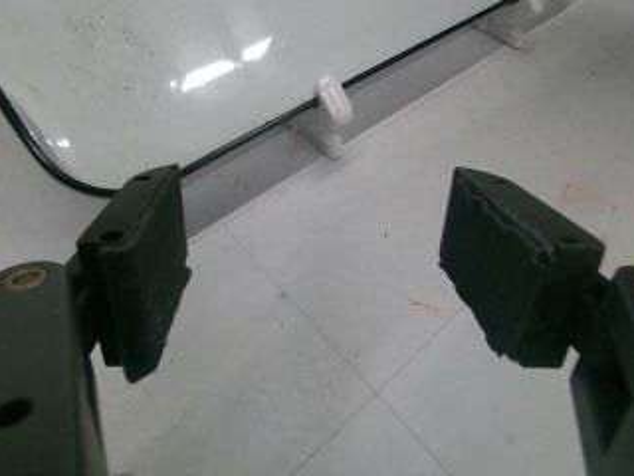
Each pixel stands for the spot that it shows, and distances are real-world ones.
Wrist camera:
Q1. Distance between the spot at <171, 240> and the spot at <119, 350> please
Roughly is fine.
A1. 3 cm

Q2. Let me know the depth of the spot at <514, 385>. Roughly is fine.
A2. 16 cm

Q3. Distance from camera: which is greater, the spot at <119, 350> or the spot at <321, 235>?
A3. the spot at <321, 235>

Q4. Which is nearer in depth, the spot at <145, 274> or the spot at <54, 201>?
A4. the spot at <145, 274>

